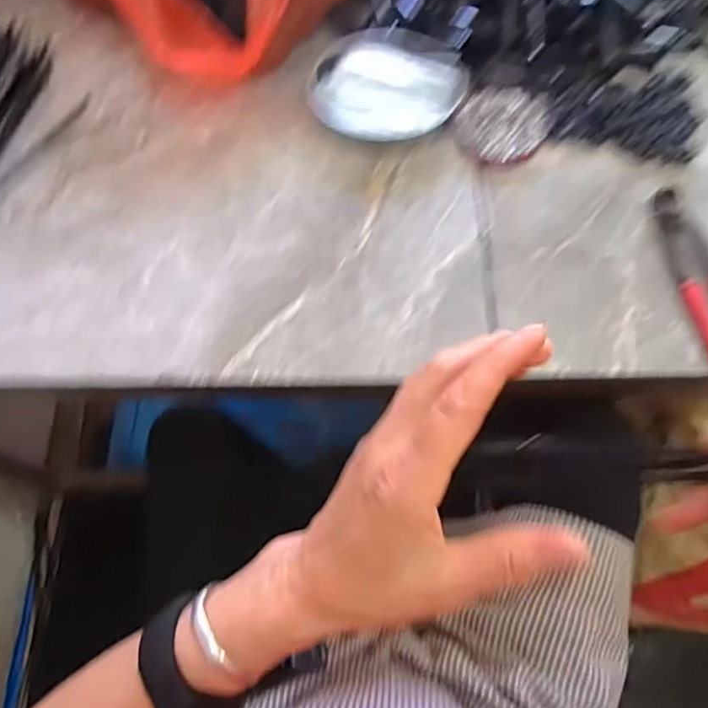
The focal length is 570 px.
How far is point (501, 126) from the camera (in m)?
0.533
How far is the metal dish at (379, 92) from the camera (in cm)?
54.7
